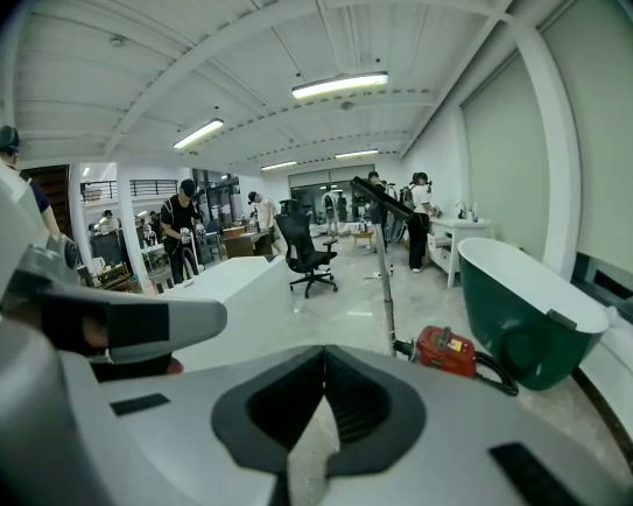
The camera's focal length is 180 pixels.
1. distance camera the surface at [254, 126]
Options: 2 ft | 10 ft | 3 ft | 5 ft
10 ft
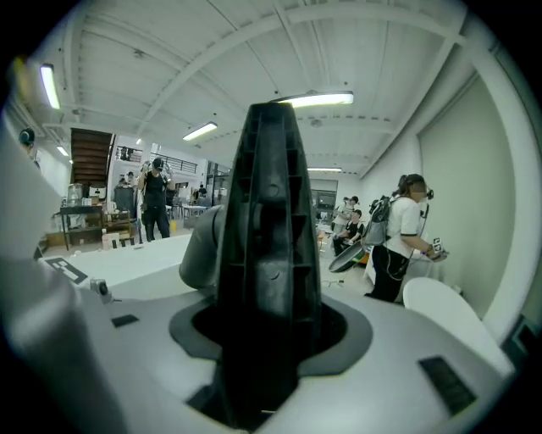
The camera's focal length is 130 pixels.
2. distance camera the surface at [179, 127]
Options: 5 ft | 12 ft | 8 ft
8 ft
